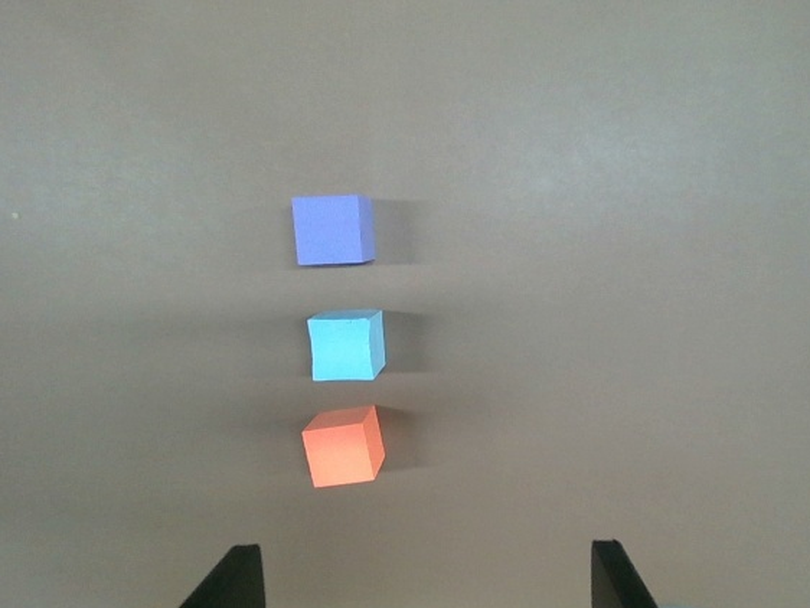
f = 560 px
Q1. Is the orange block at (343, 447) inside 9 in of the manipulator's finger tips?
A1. No.

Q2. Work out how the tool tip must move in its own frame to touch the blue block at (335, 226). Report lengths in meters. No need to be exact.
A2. Left: 0.10 m, up: 0.13 m, forward: 0.34 m.

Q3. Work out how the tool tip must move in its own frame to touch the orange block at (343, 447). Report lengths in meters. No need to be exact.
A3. Left: 0.10 m, down: 0.08 m, forward: 0.37 m.

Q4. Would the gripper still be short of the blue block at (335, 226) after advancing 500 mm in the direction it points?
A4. No.

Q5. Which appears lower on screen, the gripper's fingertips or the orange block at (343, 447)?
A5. The gripper's fingertips.

